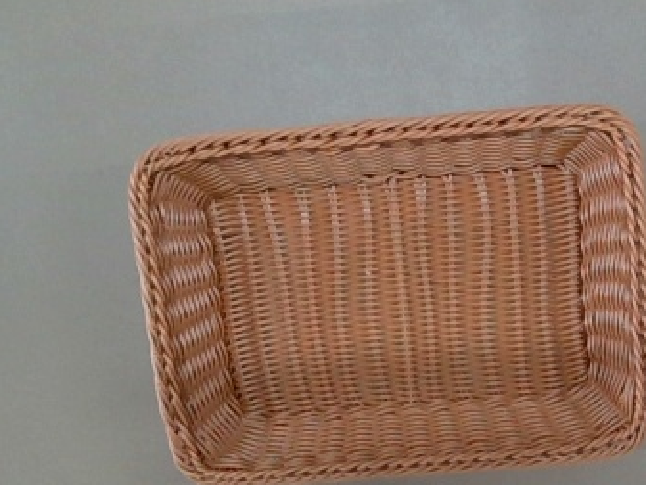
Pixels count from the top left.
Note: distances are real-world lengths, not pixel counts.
[request] Straight-line distance, pixel (12, 156) to pixel (273, 330)? Round it.
[reply] 23 cm
[request] At what distance from the camera does pixel (273, 330) appear? Round it.
[reply] 57 cm
[request] How far is it from pixel (104, 188) over to pixel (56, 476)? Round it.
[reply] 23 cm
